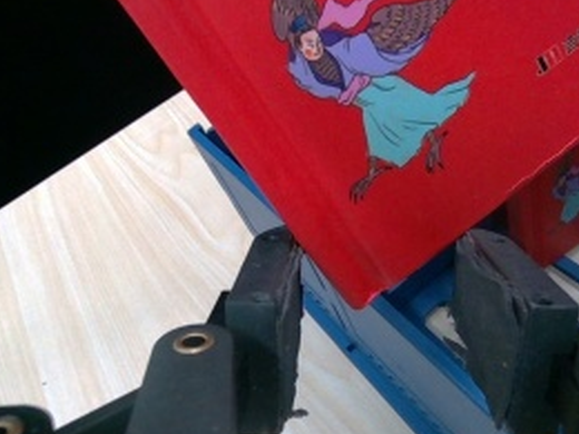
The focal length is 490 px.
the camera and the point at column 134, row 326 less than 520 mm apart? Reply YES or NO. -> YES
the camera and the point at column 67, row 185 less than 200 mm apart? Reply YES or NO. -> NO
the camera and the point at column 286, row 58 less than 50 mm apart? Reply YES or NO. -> NO
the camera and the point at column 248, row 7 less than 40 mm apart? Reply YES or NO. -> NO
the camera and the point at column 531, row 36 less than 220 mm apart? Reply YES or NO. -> YES
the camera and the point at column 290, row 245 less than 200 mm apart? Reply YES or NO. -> YES
